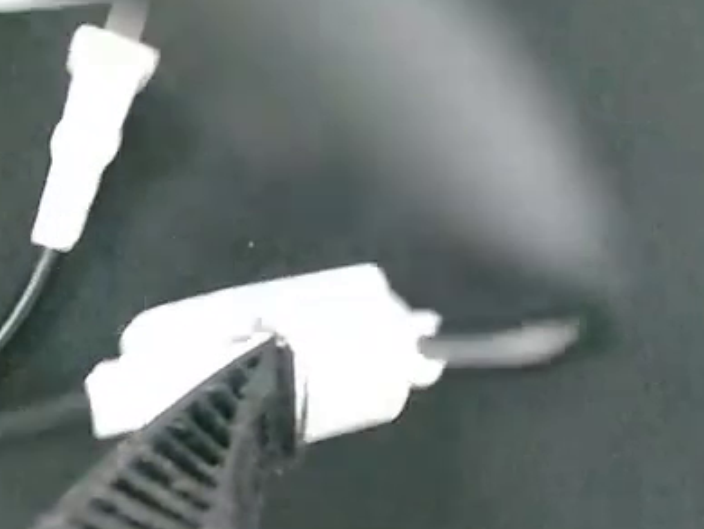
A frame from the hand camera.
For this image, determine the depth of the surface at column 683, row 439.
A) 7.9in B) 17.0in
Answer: A
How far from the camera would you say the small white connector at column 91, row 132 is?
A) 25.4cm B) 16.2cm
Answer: B
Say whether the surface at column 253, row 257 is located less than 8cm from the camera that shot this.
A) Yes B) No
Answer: B
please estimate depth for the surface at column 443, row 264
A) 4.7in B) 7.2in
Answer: B
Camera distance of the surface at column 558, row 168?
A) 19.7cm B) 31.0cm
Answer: A
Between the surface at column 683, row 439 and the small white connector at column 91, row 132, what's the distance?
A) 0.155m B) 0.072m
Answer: A
